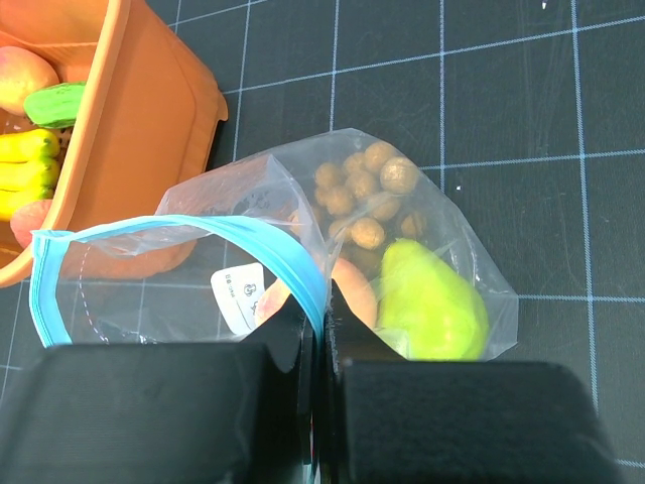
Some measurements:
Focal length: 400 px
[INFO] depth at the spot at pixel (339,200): 33 cm.
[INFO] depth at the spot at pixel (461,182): 33 cm.
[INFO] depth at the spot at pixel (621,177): 29 cm.
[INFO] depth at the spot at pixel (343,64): 39 cm.
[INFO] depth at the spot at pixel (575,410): 3 cm.
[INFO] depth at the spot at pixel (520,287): 30 cm.
